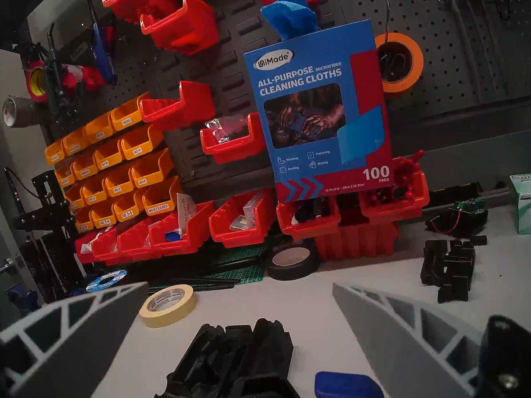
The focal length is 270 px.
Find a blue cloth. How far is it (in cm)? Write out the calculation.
Position in the image: (288, 15)
Edge pixels: (273, 27), (309, 8)
Apparent size = √((309 - 273)² + (27 - 8)²) = 41 px
True size ≈ 5.9 cm
Distance = focal length · true size / apparent size = 270 · 5.9 / 41 = 38.9 cm
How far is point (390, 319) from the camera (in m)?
0.073
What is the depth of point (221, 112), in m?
0.642
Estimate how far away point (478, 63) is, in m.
0.436
